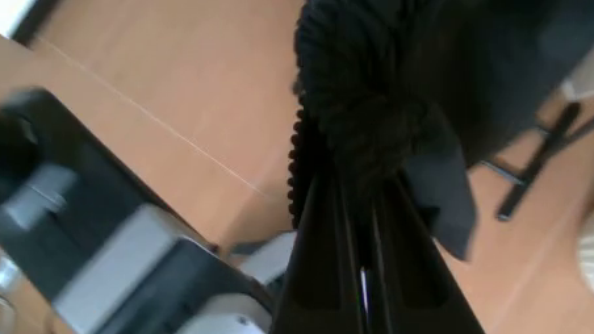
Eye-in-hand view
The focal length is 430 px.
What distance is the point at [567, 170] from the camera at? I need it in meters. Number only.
1.17
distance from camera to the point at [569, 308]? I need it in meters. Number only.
1.09
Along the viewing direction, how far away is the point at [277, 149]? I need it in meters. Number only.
1.39
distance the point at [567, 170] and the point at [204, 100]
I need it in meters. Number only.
1.15
